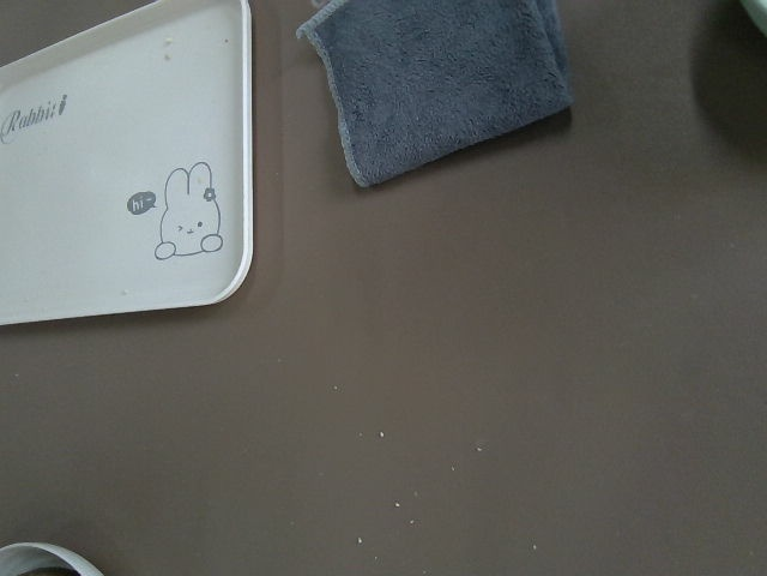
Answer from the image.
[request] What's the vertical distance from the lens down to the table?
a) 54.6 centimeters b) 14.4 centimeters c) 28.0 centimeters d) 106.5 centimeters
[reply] c)
